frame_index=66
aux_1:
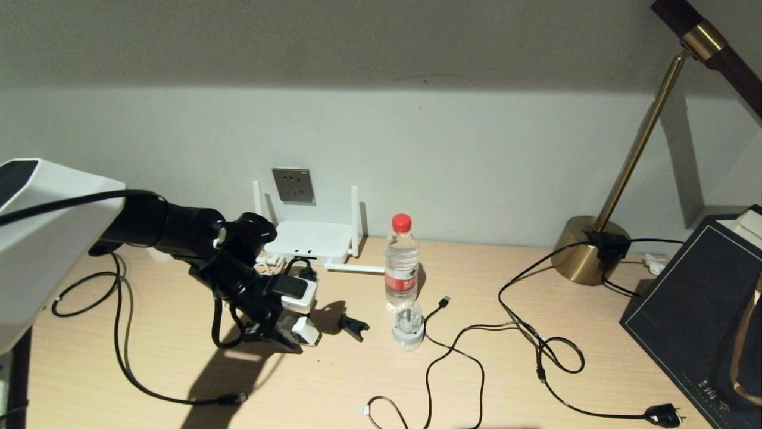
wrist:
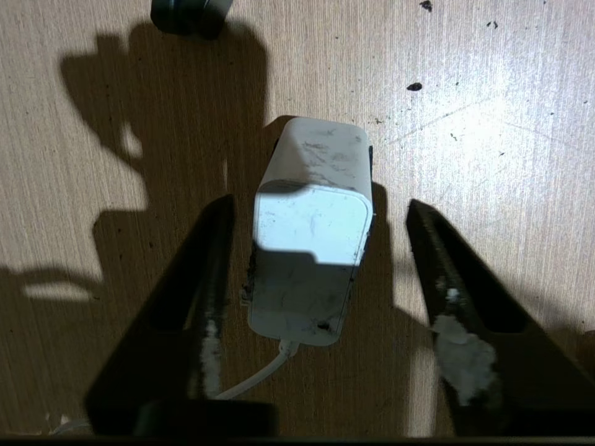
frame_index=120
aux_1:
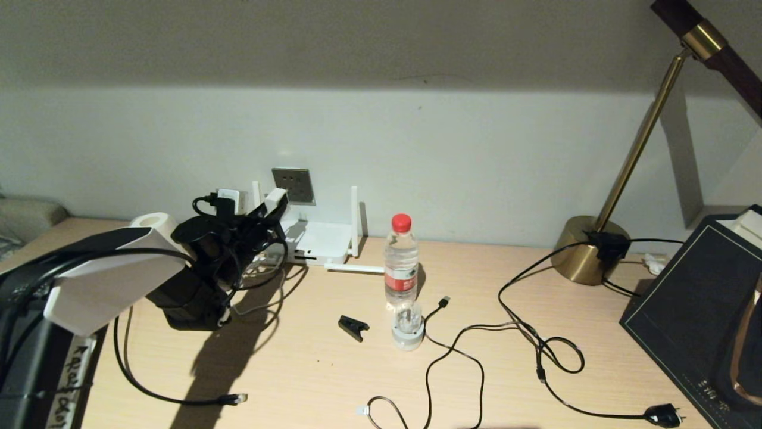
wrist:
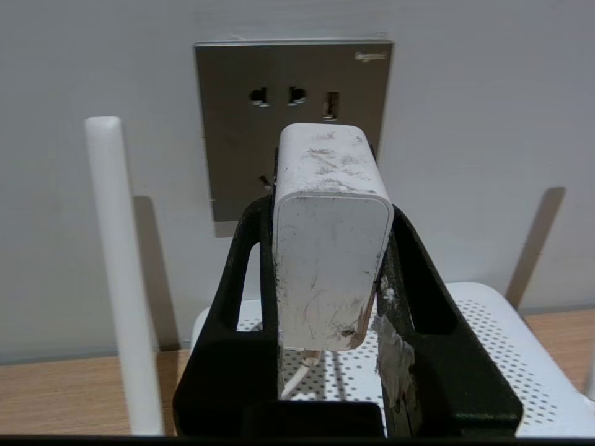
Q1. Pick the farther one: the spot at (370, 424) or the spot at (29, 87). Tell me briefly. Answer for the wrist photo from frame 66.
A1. The spot at (370, 424).

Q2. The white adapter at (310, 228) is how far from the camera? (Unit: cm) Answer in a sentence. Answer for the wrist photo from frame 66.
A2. That's 10.0 centimetres.

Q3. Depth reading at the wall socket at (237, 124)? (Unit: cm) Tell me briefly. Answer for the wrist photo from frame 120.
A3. 19.7 centimetres, roughly.

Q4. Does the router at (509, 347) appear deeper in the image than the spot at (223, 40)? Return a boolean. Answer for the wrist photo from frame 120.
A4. True

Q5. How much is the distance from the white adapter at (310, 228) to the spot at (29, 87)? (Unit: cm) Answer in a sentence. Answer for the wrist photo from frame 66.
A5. The distance is about 12.7 centimetres.

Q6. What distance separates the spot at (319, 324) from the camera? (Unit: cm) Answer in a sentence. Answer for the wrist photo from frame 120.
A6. I'd estimate 11.5 centimetres.

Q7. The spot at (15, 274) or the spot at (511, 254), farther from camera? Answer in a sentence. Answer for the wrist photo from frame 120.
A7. The spot at (511, 254) sits farther back.

